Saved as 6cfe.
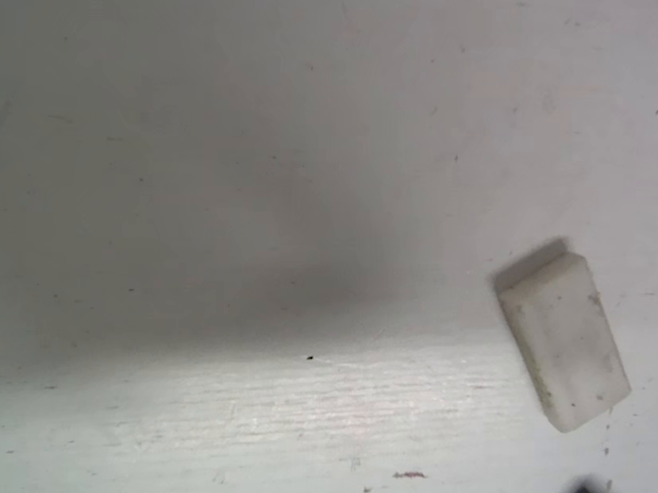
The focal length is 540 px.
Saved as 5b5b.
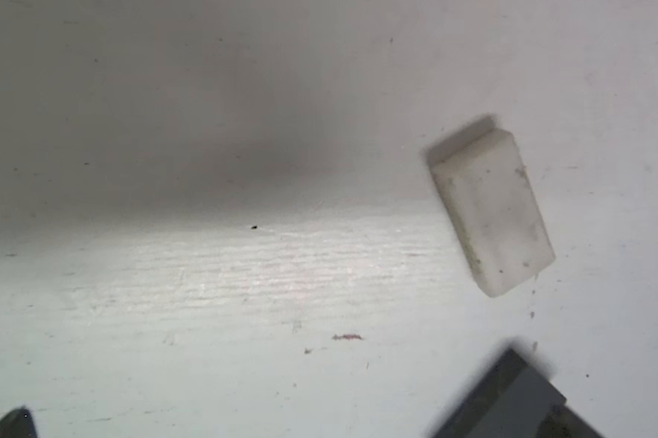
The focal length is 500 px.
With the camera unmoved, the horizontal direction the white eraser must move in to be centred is left.
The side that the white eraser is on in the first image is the right.
